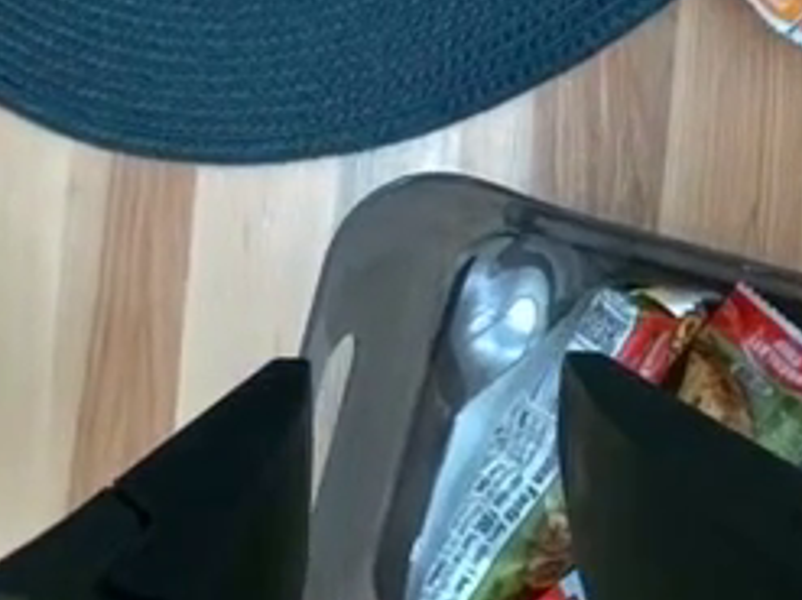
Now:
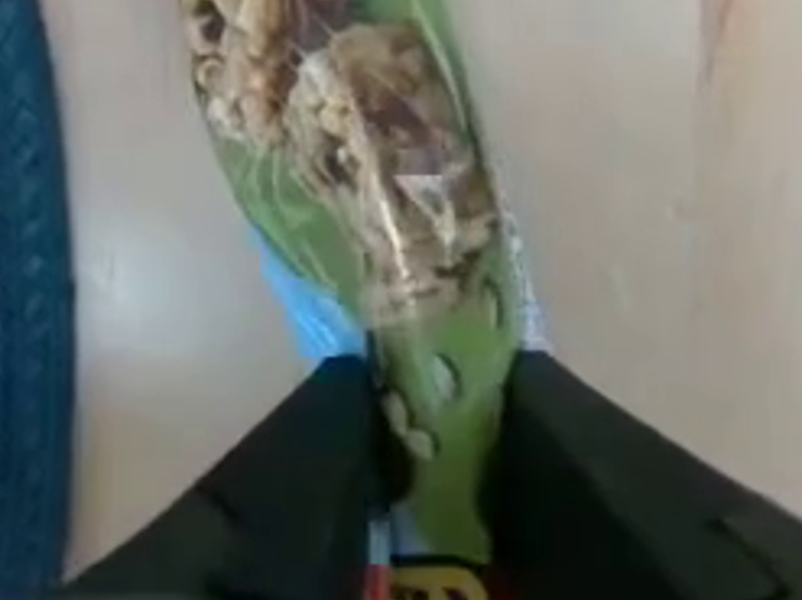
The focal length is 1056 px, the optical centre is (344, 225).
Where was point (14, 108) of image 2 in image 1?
out of view
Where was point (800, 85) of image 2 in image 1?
out of view
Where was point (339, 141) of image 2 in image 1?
out of view
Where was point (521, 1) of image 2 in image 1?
out of view
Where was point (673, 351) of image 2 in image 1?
out of view
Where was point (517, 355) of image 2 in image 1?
on the gripper
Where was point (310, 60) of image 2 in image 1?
out of view
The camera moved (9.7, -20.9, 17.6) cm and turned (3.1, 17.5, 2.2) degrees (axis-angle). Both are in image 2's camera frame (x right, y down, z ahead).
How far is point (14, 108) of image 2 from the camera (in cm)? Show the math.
Match in image 1: out of view, so can't triangulate
Estimated depth: about 12.0 cm
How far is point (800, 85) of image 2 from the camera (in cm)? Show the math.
Match in image 1: out of view, so can't triangulate
Estimated depth: about 12.0 cm
